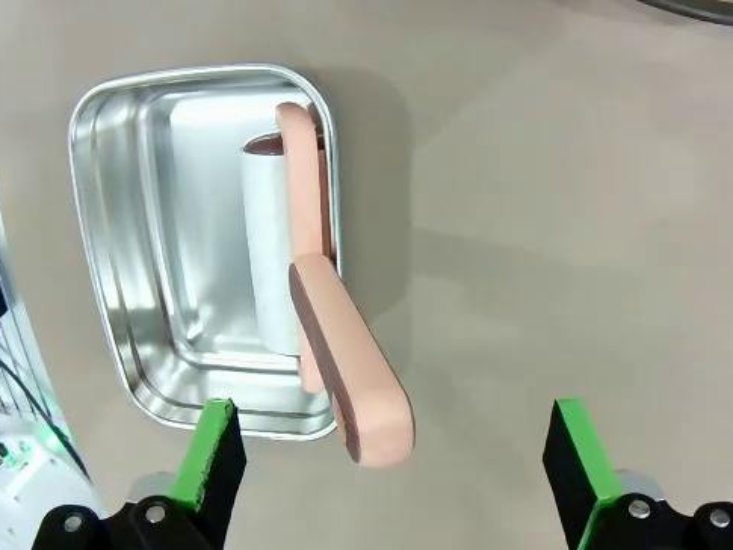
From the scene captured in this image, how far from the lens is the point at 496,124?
25.2 cm

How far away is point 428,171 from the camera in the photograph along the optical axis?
26.7cm

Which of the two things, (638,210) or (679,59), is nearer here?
(679,59)

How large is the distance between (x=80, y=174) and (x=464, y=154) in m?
0.18

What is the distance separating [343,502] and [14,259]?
0.941ft

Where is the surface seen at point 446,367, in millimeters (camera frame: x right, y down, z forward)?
(46, 54, 312)

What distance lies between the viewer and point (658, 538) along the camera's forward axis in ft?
0.28

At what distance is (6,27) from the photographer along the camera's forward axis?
25.8cm

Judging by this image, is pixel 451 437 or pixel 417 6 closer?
pixel 417 6

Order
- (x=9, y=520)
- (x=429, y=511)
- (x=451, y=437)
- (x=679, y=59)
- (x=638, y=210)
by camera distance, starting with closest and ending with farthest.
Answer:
(x=679, y=59)
(x=638, y=210)
(x=451, y=437)
(x=429, y=511)
(x=9, y=520)

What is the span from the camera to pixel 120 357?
10.69 inches

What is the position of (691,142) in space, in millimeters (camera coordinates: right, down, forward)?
(164, -68, 240)

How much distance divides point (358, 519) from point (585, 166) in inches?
11.28

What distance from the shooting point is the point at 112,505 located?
415 millimetres

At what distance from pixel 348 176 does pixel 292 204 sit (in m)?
0.06

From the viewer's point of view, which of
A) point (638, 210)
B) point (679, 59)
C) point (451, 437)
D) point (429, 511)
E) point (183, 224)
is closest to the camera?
point (679, 59)

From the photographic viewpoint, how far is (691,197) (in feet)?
0.82

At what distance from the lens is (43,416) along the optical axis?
0.57 meters

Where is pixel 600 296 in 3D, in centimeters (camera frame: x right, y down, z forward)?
(12.7, 1.2, 28.1)

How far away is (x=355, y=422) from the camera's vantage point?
0.14m

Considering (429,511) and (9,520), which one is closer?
(429,511)

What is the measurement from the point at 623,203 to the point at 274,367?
21.5 centimetres

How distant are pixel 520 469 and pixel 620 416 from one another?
7.5 centimetres
